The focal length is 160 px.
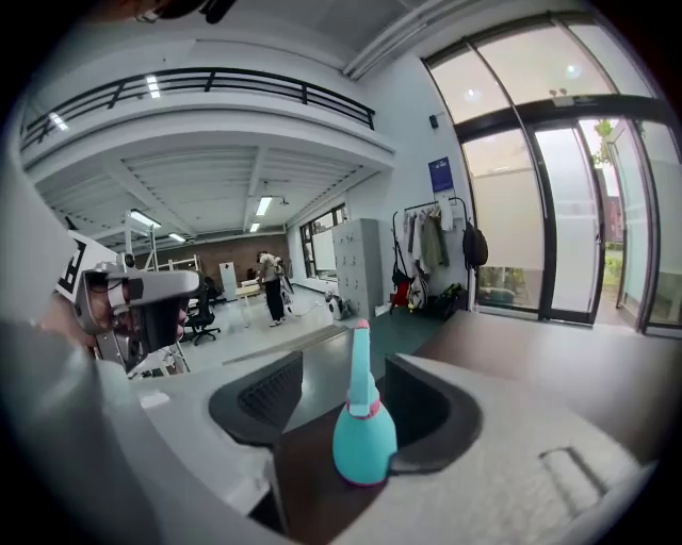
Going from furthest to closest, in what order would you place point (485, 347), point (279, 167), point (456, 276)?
point (279, 167) → point (456, 276) → point (485, 347)

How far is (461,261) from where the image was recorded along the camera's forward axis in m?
1.75

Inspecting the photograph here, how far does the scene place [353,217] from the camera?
3.25 m

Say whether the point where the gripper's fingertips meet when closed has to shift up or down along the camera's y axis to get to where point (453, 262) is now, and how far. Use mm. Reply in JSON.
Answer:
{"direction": "up", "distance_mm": 212}

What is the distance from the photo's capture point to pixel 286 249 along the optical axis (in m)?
6.06

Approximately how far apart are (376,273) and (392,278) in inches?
18.74

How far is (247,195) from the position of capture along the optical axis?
2.86 m

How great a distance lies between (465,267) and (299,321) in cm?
286.8

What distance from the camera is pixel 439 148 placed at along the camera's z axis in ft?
5.26

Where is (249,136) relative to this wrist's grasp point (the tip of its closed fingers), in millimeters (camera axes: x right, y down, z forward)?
(-891, -1389, 1039)

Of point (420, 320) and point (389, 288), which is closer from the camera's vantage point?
point (420, 320)

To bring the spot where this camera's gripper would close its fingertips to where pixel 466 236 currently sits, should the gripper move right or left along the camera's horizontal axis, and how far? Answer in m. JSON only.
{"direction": "right", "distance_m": 1.327}

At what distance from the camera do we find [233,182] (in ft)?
7.52

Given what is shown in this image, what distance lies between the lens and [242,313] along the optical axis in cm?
340.6

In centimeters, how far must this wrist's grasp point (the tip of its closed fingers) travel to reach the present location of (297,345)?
238.6

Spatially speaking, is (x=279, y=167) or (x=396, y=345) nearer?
(x=396, y=345)

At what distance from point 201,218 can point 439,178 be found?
5.21 metres

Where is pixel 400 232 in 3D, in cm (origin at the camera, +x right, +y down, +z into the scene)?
(82.3, -60.6, 220.5)

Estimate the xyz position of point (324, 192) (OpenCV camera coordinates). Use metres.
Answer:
(-0.444, -2.005, 3.644)

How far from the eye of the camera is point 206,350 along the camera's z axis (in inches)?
79.48

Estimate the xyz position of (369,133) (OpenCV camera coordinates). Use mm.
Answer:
(362, -1942, 1784)

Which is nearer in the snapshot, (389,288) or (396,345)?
(396,345)

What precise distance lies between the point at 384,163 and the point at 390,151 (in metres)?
0.34

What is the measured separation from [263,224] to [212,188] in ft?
10.70

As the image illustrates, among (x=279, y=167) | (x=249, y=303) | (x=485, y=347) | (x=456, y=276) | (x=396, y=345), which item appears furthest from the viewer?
(x=249, y=303)

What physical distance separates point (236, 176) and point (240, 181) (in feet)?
0.70

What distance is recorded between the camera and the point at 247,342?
7.616ft
